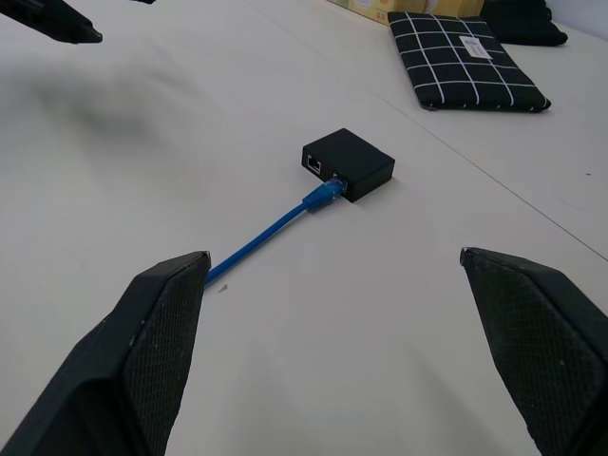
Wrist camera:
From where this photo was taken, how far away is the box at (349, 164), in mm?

About 262 millimetres

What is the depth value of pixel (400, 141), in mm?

About 318 millimetres

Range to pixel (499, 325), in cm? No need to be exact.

About 8 centimetres

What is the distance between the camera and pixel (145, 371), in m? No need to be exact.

About 0.06 metres

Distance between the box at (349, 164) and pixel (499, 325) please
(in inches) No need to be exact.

About 8 inches

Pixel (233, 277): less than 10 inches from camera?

Yes

